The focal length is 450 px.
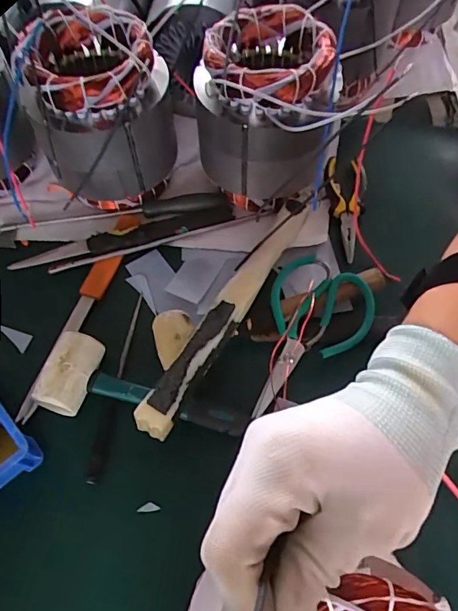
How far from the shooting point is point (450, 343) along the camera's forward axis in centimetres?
20.6

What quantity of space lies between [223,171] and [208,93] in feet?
0.273

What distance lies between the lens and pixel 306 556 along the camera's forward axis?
18.6 cm

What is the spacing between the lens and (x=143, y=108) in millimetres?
471

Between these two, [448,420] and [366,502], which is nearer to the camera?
[366,502]

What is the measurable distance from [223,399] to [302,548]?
0.405 metres

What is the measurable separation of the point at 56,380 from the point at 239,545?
1.001 feet

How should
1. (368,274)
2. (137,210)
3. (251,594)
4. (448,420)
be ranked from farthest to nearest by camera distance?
(137,210) > (368,274) > (448,420) > (251,594)

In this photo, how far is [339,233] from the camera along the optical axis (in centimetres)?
56.1

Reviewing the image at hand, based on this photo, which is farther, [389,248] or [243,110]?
[389,248]

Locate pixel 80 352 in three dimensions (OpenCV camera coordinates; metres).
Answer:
(-0.145, 0.046, 0.441)

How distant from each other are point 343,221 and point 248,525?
0.446m

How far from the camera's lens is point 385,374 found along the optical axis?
0.702ft

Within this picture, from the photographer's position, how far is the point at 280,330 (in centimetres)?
48.3

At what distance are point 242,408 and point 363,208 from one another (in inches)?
11.66

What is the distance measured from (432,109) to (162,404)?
22.61 inches

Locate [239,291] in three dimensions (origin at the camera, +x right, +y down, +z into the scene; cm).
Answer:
(1.0, -1.5, 46.0)

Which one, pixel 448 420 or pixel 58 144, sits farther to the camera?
pixel 58 144

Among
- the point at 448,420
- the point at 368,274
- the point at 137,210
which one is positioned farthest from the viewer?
the point at 137,210

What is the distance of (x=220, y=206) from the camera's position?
0.562m

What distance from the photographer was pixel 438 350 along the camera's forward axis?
8.14 inches

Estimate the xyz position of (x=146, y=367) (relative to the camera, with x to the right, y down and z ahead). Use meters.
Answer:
(-0.086, 0.064, 0.467)

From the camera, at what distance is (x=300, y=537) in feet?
0.623
